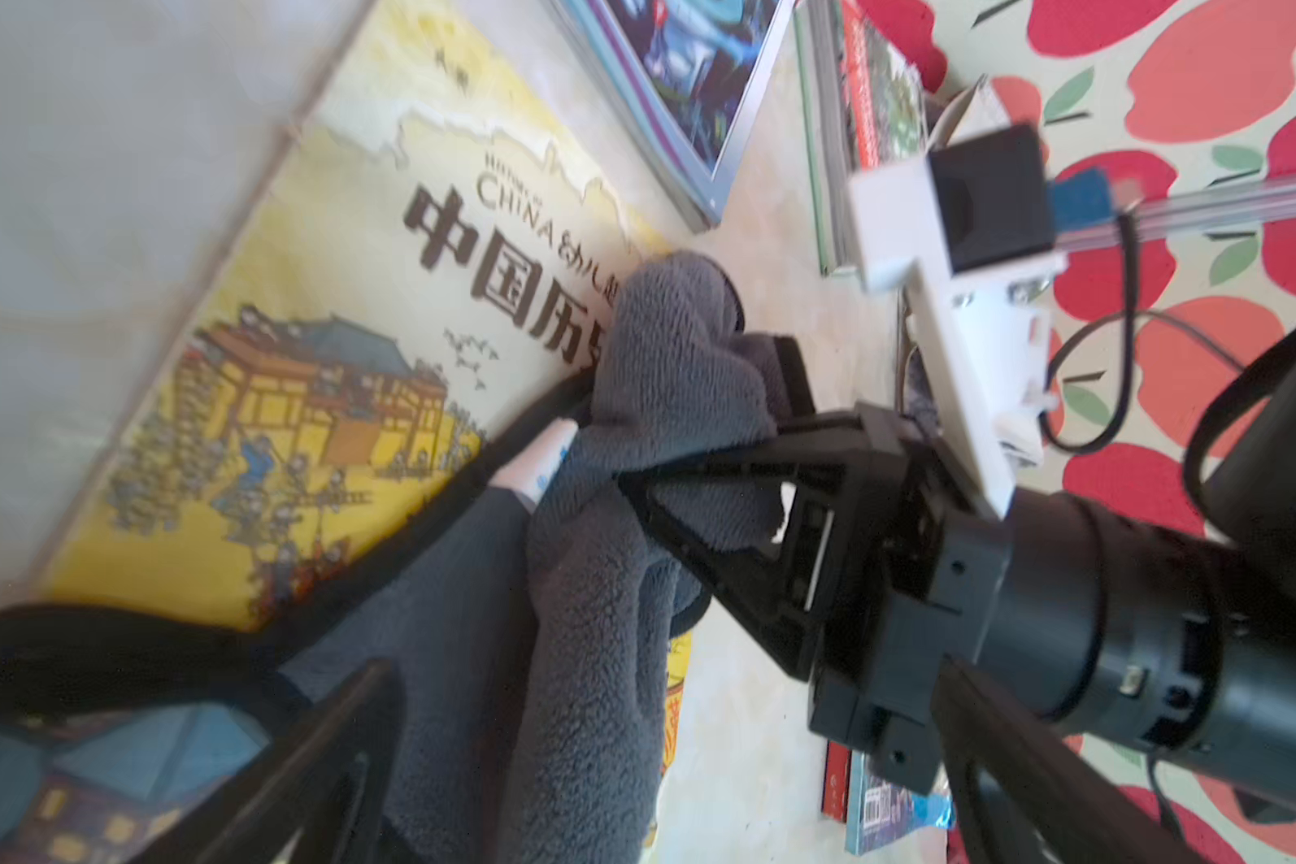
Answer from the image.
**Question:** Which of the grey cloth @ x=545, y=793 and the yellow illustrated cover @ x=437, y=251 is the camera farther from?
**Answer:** The yellow illustrated cover

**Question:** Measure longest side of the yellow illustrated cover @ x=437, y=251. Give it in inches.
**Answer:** 6.3 in

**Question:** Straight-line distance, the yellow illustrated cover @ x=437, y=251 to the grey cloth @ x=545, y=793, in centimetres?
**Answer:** 13.0 cm

